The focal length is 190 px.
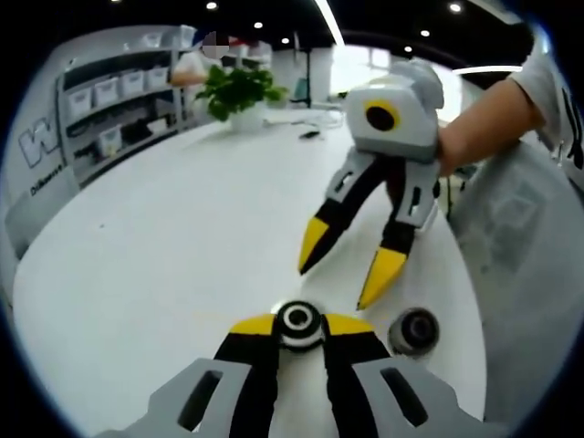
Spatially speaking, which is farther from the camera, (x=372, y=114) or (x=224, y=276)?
(x=224, y=276)

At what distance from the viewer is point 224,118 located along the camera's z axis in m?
0.636

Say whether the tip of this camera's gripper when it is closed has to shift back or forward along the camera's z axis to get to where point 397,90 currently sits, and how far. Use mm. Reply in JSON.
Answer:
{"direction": "back", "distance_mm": 19}

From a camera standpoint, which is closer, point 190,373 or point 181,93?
point 190,373

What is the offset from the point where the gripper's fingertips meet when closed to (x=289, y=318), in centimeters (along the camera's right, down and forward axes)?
(-0.8, 0.7, 0.8)

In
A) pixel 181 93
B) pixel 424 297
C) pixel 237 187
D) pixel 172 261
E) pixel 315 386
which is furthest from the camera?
pixel 181 93

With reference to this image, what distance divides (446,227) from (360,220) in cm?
14.5

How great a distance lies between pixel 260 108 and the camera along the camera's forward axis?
0.675 metres

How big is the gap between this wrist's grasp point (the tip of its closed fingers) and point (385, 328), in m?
0.075

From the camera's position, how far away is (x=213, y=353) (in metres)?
0.112

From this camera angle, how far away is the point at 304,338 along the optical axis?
112 mm

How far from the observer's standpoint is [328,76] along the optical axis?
139.22 inches

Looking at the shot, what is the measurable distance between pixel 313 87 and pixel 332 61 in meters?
0.854

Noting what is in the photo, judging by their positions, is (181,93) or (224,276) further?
(181,93)

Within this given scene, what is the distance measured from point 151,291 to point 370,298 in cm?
20.3

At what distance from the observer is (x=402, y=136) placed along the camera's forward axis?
119 millimetres

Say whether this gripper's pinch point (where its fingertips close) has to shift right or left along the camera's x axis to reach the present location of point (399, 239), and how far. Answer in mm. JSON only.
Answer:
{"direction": "right", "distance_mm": 69}

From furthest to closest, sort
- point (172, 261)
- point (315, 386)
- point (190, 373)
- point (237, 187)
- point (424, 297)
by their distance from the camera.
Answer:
point (237, 187)
point (172, 261)
point (424, 297)
point (315, 386)
point (190, 373)

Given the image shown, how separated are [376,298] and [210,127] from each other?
1.233 meters

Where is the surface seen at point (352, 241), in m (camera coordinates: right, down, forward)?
(0.063, 0.020, 0.212)

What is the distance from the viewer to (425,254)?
0.630 feet

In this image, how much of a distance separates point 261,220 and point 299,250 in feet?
0.235

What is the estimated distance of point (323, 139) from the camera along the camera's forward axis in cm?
59.4

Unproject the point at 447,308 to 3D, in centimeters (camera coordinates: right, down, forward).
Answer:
(14.7, 8.3, 13.3)

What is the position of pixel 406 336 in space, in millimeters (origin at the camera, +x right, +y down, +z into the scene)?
(78, 80, 105)

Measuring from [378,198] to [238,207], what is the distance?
0.215m

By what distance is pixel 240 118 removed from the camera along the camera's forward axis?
0.661 m
